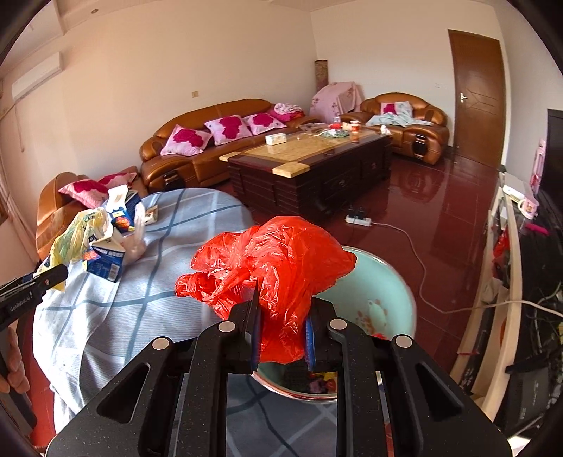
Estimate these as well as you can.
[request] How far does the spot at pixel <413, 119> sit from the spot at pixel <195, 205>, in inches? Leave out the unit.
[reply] 111.1
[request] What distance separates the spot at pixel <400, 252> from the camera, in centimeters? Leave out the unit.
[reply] 107.3
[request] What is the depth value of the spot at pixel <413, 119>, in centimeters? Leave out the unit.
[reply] 208.2
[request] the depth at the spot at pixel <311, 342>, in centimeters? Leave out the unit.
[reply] 7.2
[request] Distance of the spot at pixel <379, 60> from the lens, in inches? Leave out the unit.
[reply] 98.4
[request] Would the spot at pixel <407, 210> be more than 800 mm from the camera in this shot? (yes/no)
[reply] yes
